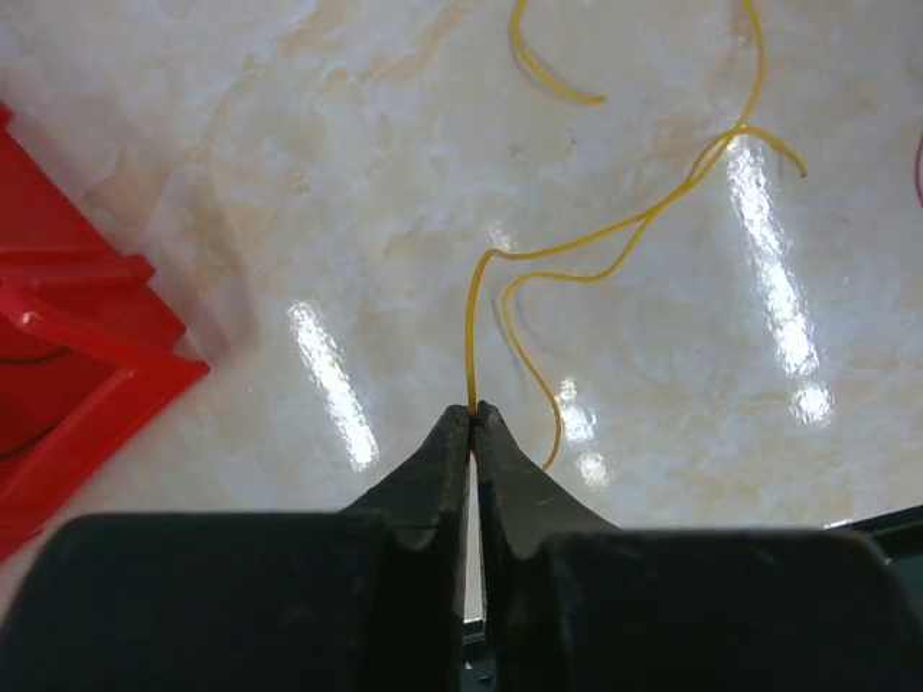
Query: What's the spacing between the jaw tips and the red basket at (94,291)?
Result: 159 mm
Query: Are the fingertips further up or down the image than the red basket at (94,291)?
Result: down
